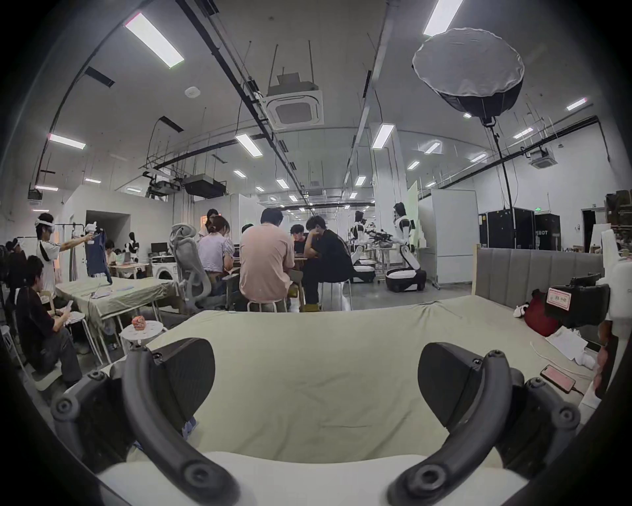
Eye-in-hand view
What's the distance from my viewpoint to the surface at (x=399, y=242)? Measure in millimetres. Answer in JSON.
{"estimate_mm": 2973}
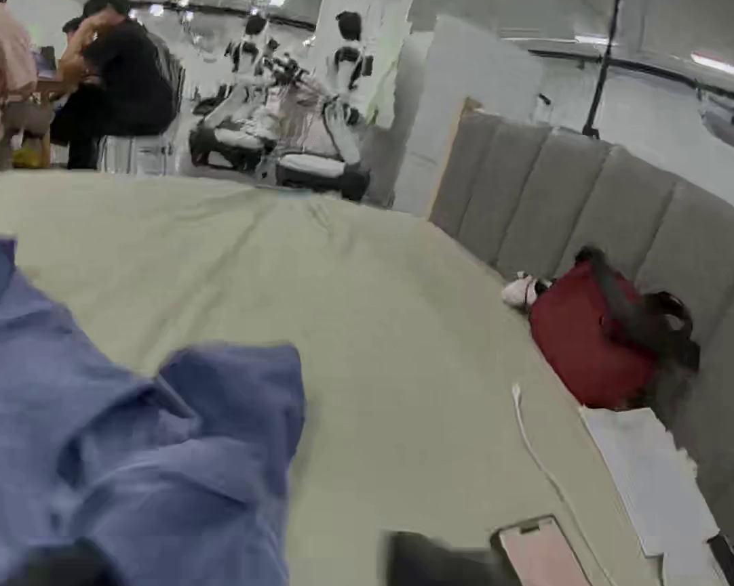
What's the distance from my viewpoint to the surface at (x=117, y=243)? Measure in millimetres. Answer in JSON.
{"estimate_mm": 443}
